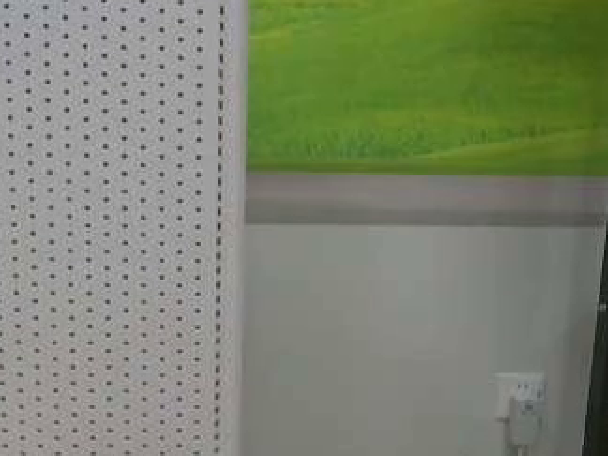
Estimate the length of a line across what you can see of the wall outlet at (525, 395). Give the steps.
Actual size ≈ 8.3 cm
Endpoints: (498, 395), (545, 395)
Size in the image = 545 - 498 = 47 px
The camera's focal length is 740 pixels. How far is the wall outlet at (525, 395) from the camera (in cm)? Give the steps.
Distance from the camera = focal length * actual size / size in the image = 740 * 8.3 / 47 = 130.7 cm
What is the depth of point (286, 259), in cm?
123.0
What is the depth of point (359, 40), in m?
1.168
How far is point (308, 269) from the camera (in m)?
1.236
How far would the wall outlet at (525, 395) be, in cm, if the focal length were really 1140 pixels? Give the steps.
Distance from the camera = focal length * actual size / size in the image = 1140 * 8.3 / 47 = 201.3 cm
